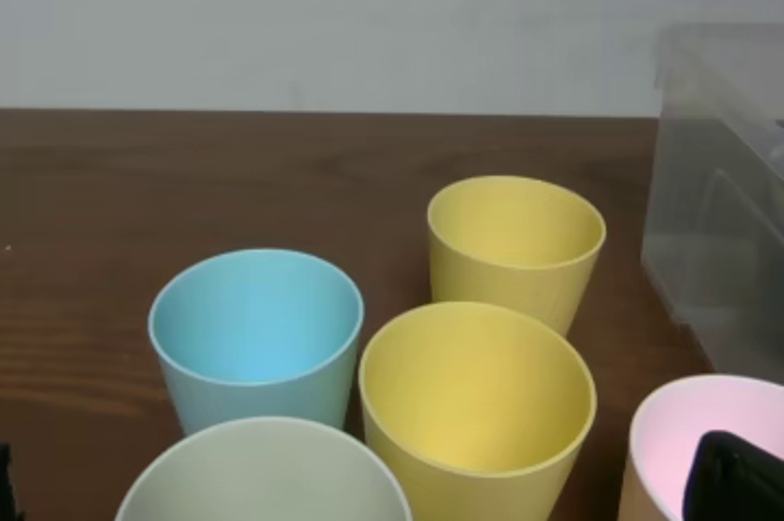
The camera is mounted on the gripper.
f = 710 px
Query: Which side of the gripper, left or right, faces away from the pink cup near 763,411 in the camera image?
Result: Left
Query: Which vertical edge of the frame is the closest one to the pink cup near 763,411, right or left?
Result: Right
